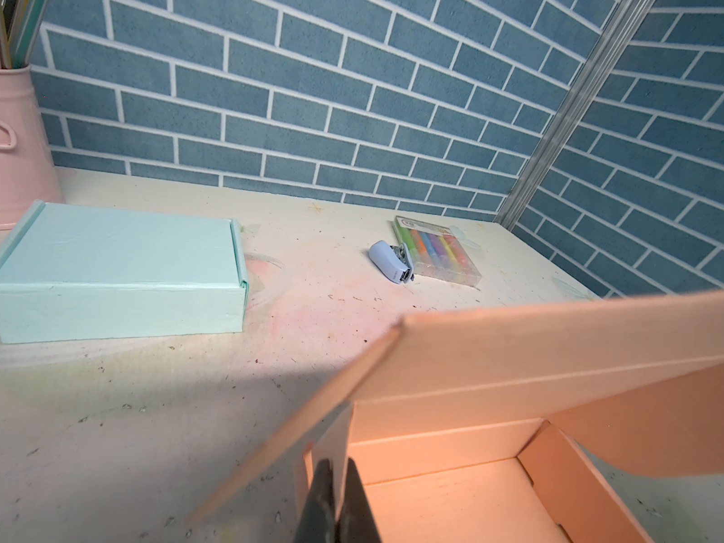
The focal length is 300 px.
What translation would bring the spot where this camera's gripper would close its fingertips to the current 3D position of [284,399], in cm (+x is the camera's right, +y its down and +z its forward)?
(-4.7, 2.9, 12.1)

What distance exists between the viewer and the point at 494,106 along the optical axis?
634 mm

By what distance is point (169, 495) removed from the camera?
0.143 m

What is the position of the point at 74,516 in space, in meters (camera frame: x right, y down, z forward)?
(-0.137, 0.109, 0.123)

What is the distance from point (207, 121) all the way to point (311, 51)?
17.5cm

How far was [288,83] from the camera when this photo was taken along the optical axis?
0.457m

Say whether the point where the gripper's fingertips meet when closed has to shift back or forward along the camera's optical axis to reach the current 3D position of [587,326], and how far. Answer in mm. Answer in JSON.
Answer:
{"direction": "back", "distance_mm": 21}

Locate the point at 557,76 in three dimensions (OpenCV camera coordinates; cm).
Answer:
(37.1, -34.6, 65.9)

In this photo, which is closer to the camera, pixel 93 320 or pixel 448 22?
pixel 93 320

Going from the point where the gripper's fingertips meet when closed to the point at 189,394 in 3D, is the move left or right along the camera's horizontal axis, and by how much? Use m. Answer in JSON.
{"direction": "left", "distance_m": 0.106}

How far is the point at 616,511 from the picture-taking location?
171 mm

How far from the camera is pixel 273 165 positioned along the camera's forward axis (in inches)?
20.12

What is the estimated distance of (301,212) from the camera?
18.46 inches

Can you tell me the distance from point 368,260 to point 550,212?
53.0cm

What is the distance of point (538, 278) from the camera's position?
22.15 inches

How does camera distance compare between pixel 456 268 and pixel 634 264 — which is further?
pixel 634 264

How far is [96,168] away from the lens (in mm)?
408

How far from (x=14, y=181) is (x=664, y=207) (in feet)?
2.854

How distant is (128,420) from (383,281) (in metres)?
0.283

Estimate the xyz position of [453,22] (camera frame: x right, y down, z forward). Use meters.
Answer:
(0.136, -0.354, 0.515)

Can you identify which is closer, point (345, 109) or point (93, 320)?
point (93, 320)

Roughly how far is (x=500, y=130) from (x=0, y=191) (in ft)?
2.473

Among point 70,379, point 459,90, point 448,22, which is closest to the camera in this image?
point 70,379

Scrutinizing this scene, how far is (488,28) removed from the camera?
1.790ft

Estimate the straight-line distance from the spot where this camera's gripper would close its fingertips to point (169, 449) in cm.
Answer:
12.9

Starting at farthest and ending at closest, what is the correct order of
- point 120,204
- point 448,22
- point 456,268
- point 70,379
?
point 448,22
point 456,268
point 120,204
point 70,379

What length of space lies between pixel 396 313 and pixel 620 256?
1.732 feet
